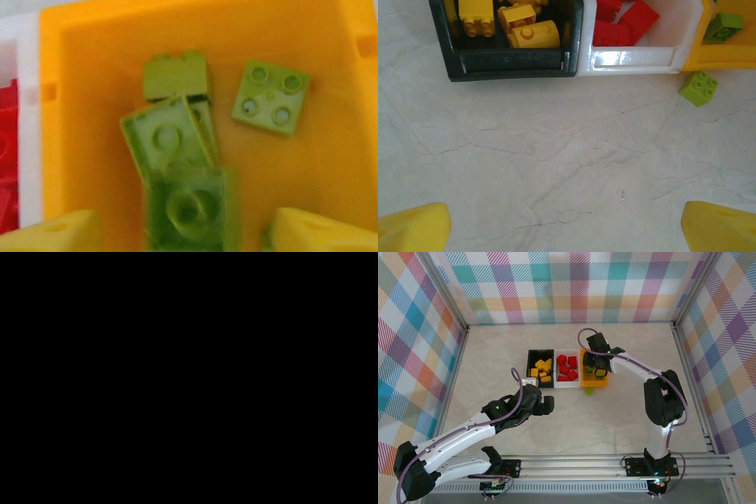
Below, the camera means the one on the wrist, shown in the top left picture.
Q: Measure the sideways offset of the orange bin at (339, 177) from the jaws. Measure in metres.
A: 0.065 metres right
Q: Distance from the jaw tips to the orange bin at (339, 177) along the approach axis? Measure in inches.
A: 1.7 inches
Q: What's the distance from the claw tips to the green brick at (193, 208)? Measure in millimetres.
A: 53 millimetres
